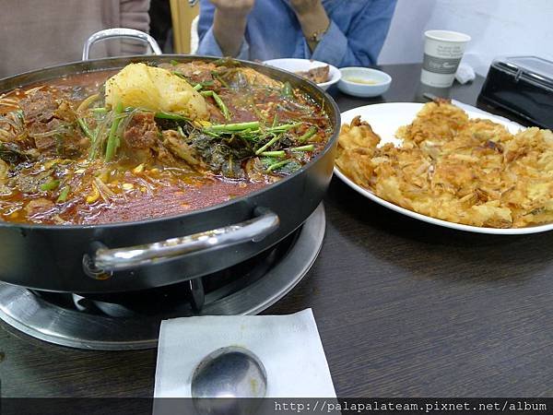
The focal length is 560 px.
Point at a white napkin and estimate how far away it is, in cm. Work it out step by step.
Position in the image: (253, 335)
Endpoints: (158, 349), (323, 355)
Apparent span = √((323 − 158)² + (355 − 349)²) = 165 px
True span ≈ 12.1 cm
Distance = focal length × true span ÷ apparent span = 560 × 12.1 ÷ 165 = 41.1 cm
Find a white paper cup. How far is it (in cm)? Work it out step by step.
Position in the image: (441, 56)
Endpoints: (432, 86), (450, 30)
Apparent span = √((450 − 432)² + (86 − 30)²) = 59 px
True span ≈ 8.7 cm
Distance = focal length × true span ÷ apparent span = 560 × 8.7 ÷ 59 = 82.6 cm
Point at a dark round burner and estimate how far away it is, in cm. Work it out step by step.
Position in the image: (175, 293)
Endpoints: (42, 299), (293, 245)
Apparent span = √((293 − 42)² + (299 − 245)²) = 257 px
True span ≈ 20.7 cm
Distance = focal length × true span ÷ apparent span = 560 × 20.7 ÷ 257 = 45.1 cm
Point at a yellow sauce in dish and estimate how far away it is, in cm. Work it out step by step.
Position in the image: (360, 80)
Endpoints: (344, 78), (377, 83)
Apparent span = √((377 − 344)² + (83 − 78)²) = 33 px
True span ≈ 5.1 cm
Distance = focal length × true span ÷ apparent span = 560 × 5.1 ÷ 33 = 86.5 cm
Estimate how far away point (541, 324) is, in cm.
44.1
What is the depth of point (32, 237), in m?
0.363
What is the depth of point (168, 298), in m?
0.450
